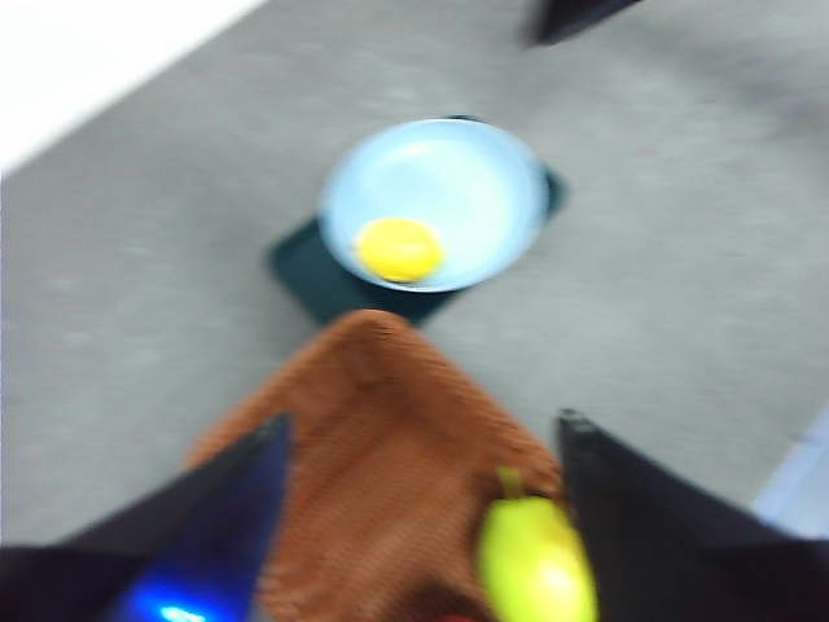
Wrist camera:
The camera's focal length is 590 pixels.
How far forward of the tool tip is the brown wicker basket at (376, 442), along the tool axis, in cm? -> 28.7
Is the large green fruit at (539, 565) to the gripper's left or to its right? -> right
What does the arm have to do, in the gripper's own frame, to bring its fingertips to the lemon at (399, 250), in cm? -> left: 2.1, down: 5.4 and forward: 36.9
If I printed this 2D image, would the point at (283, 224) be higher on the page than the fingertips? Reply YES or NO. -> YES
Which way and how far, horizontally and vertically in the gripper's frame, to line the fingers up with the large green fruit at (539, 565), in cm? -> right: 6.7 and down: 18.7
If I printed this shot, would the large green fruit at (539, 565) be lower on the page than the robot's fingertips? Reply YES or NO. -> YES
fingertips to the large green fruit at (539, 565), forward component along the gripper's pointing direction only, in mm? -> 156
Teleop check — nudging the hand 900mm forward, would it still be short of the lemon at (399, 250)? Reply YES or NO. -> NO
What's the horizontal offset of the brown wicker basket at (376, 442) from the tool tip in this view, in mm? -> left: 38
